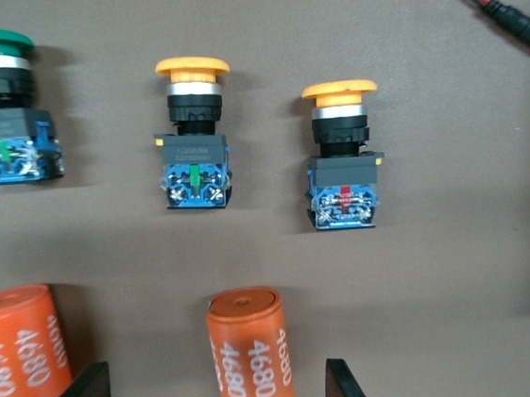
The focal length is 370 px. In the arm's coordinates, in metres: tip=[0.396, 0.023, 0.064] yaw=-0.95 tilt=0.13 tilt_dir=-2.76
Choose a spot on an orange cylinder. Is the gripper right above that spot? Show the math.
Orange cylinder: at (253, 365)
Spot straight below the gripper: (225, 332)
Error right in the picture ≈ 0.015 m
Error up in the picture ≈ -0.020 m
Picture right, in the arm's axes = (cos(yaw), sin(yaw)) = (cos(-0.95), sin(-0.95)) = (0.582, -0.813)
Picture up, in the arm's axes = (-sin(yaw), cos(yaw)) = (0.813, 0.582)
Move = error right × picture right + error up × picture up = 0.015 × (0.582, -0.813) + (-0.020) × (0.813, 0.582) = (-0.008, -0.024) m
Goal = tip + move = (0.396, 0.023) + (-0.008, -0.024) = (0.388, -0.001) m
Distance to move = √((-0.008)² + (-0.024)²) = 0.025 m
Lined up (within 0.02 m)? 0.025 ≥ 0.02, so no
